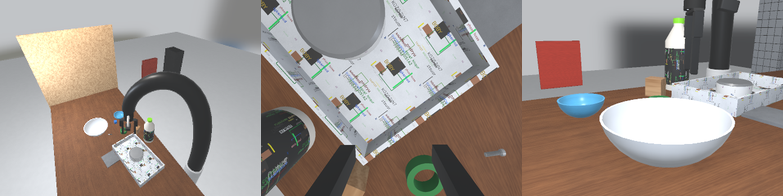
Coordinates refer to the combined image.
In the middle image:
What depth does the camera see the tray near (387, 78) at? 18.8 cm.
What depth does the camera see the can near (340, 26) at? 14.4 cm.
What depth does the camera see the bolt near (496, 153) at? 20.6 cm.
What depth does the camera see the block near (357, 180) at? 18.0 cm.
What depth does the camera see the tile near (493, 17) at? 17.5 cm.
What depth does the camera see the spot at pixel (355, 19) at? 14.3 cm.
